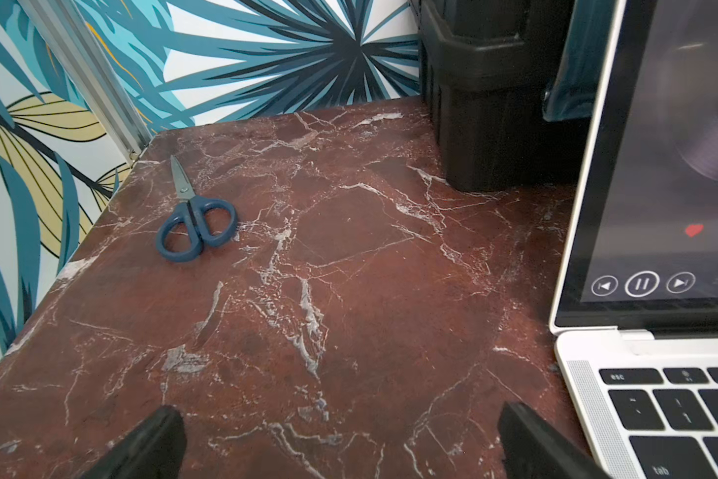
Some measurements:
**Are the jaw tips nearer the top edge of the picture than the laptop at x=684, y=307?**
no

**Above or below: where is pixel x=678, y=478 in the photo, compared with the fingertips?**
below

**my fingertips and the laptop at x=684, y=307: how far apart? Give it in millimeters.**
189

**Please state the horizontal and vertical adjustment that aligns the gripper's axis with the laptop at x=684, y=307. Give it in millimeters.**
right 174, down 21

